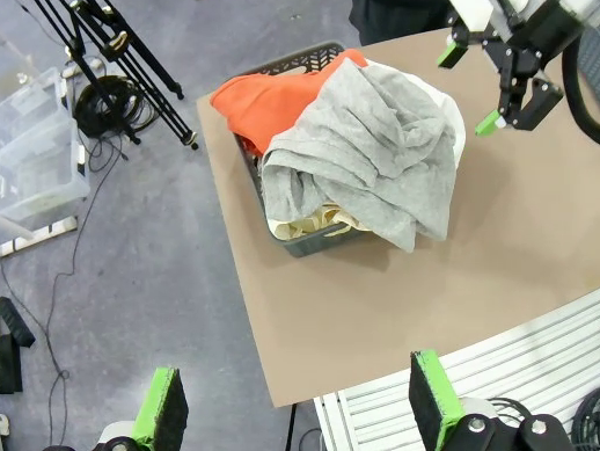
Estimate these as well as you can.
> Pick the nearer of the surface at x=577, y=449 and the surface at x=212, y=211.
surface at x=577, y=449
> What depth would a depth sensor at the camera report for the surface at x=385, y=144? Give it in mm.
498
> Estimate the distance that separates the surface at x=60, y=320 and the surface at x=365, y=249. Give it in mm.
1534
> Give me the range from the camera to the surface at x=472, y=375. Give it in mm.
722
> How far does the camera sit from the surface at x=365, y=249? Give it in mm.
676
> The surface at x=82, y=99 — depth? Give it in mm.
1918
